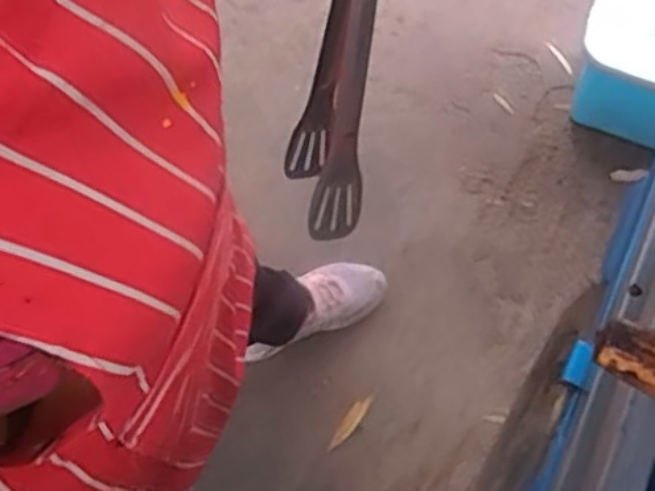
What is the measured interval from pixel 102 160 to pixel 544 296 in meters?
1.237

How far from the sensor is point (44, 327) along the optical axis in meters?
0.240

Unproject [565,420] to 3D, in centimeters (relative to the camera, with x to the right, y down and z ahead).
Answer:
(20.1, 14.5, 69.8)

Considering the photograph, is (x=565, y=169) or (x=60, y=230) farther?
(x=565, y=169)

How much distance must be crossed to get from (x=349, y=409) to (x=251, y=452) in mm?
160

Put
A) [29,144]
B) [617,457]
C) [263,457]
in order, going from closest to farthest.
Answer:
[29,144]
[617,457]
[263,457]

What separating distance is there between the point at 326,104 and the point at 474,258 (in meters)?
0.964

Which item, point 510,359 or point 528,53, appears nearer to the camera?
point 510,359

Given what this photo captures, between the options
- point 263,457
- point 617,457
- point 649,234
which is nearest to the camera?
point 617,457

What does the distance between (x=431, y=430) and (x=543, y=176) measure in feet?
1.743

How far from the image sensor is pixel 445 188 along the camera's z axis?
153.6cm

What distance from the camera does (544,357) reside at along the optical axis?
119.5 cm

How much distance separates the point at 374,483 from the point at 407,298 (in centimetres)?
30.1

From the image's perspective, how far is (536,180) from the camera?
1511 mm

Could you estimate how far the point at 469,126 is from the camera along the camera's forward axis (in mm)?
1591

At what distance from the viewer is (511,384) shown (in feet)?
4.317

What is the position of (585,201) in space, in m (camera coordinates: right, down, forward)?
(0.471, -0.082, 1.468)

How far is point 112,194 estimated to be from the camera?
0.271 m

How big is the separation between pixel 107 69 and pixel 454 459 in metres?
1.129

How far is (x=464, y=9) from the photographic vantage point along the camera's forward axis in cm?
177.5

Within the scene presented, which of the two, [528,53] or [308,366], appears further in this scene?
[528,53]

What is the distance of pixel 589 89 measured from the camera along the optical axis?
1560 mm

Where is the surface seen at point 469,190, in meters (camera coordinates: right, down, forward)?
(0.269, -0.105, 1.525)
